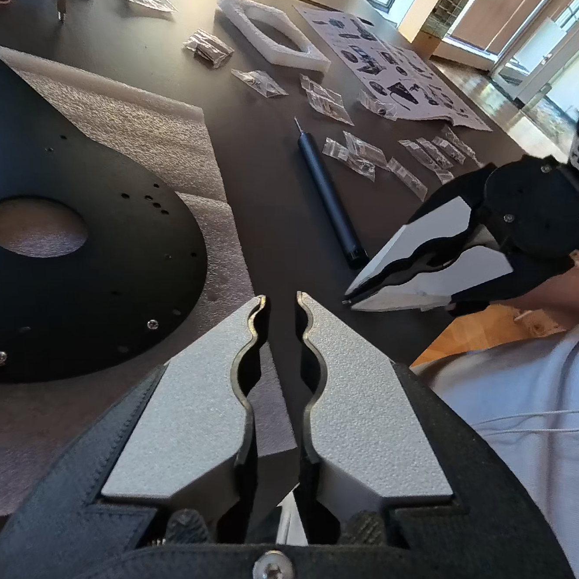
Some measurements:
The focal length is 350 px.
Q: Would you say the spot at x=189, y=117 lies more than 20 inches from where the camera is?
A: No.
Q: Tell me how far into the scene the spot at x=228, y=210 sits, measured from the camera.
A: The spot at x=228, y=210 lies at roughly 0.251 meters from the camera.
